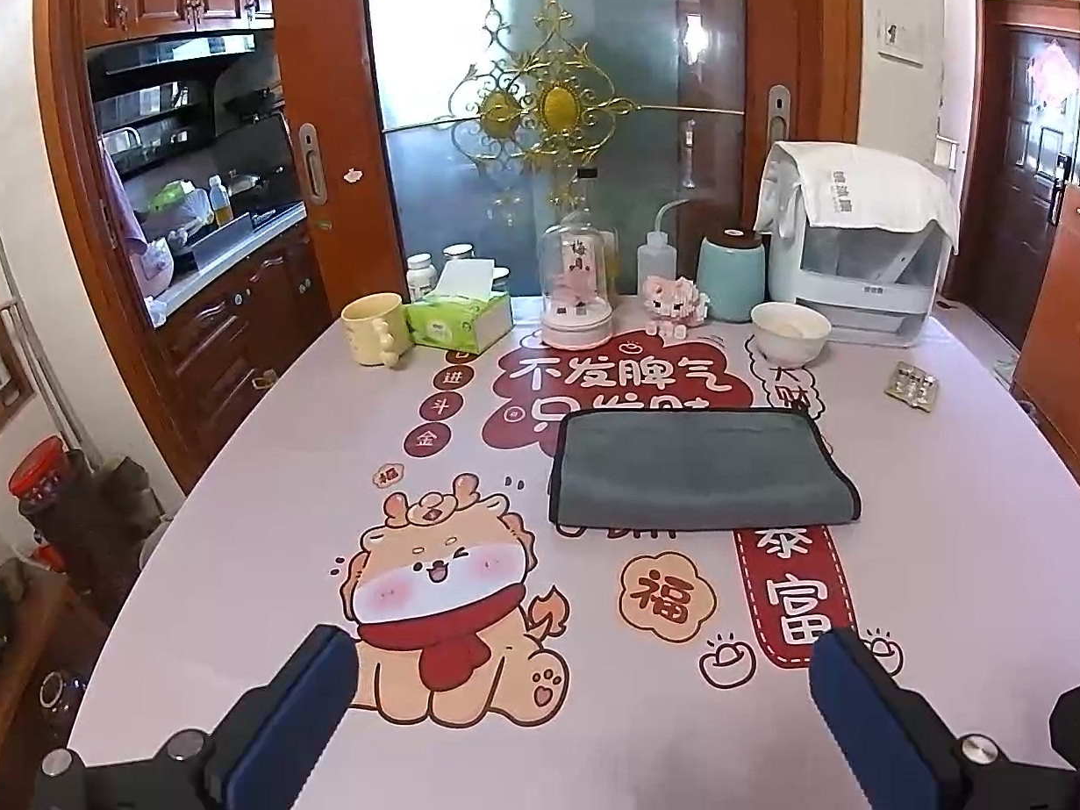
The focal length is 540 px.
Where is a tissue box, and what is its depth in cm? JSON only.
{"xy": [466, 325], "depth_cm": 73.4}
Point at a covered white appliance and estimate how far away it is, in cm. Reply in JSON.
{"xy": [866, 225], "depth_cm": 59.8}
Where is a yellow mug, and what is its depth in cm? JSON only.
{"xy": [378, 333], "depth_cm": 70.5}
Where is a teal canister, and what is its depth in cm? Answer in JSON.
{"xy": [734, 257], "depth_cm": 74.2}
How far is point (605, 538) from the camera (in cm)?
49.4
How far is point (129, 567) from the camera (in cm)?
121.0
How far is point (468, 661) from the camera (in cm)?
40.5
